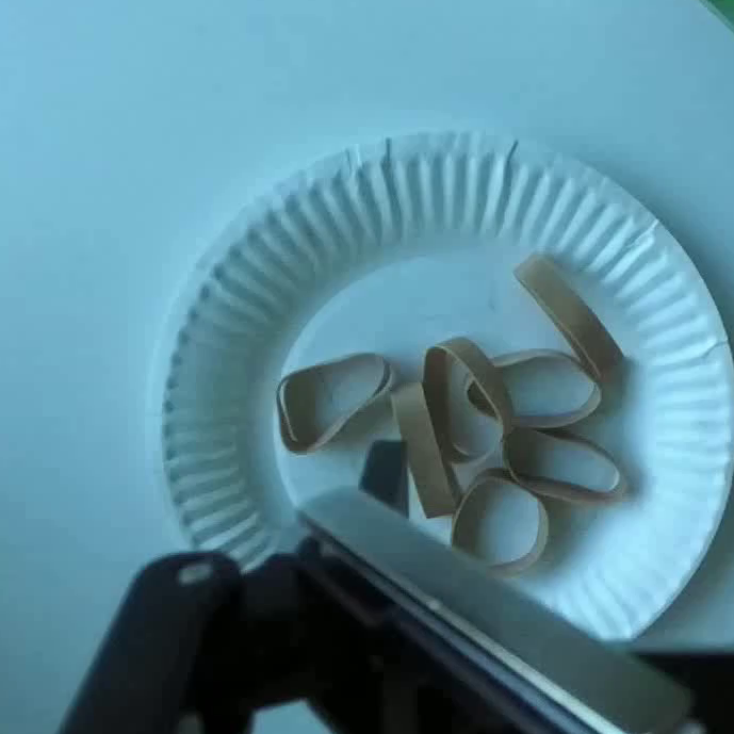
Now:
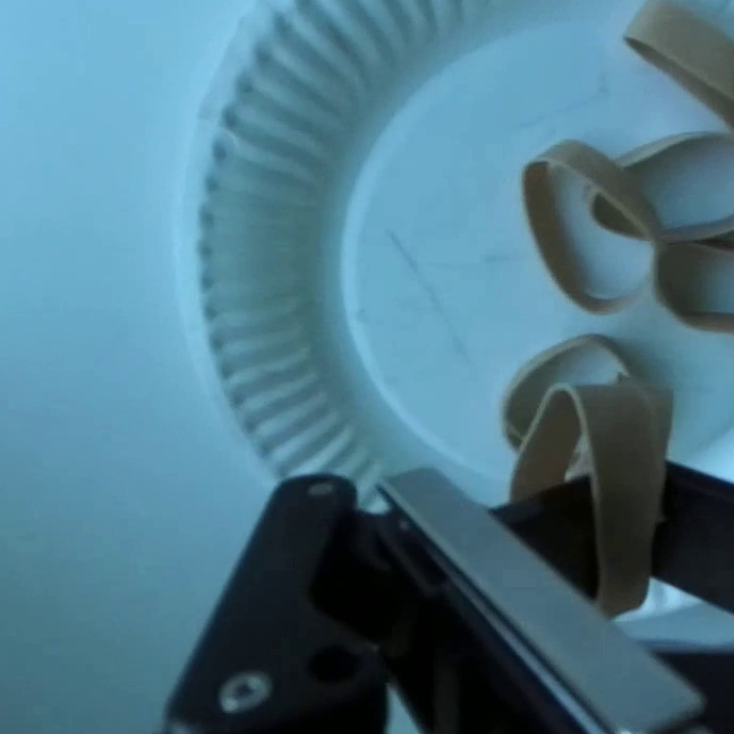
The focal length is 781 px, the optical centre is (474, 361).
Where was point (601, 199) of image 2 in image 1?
[475, 386]
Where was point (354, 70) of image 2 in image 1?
[316, 258]
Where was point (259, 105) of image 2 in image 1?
[242, 267]
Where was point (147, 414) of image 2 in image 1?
[95, 473]
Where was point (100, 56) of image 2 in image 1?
[132, 208]
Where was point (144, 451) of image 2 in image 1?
[84, 501]
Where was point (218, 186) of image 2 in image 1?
[198, 316]
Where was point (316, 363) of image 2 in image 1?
[240, 459]
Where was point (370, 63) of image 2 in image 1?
[329, 255]
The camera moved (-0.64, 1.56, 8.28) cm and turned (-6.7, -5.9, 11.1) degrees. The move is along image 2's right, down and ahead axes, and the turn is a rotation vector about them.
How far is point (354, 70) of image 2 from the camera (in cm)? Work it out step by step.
Match in image 1: (316, 258)
Lens distortion: small
With the camera's turn undone = (316, 258) rotated by (6.7, 5.9, -11.1) degrees = (370, 191)
Parallax in y = 191 - 70 = 121 px
Pixels from centre = 191 - 361 = -170 px
Depth = (focal length * move down - pixels from centre * move ahead) / parallax = (781 * 1.56 - (-170) * 8.28) / 121 = (1218.36 - (-1407.6)) / 121 = 2625.96 / 121 = 21.7 cm
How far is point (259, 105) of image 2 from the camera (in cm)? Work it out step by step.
Match in image 1: (242, 267)
Lens distortion: small
With the camera's turn undone = (242, 267) rotated by (6.7, 5.9, -11.1) degrees = (301, 216)
Parallax in y = 216 - 105 = 111 px
Pixels from centre = 216 - 361 = -145 px
Depth = (focal length * move down - pixels from centre * move ahead) / parallax = (781 * 1.56 - (-145) * 8.28) / 111 = (1218.36 - (-1200.6)) / 111 = 2418.96 / 111 = 21.8 cm
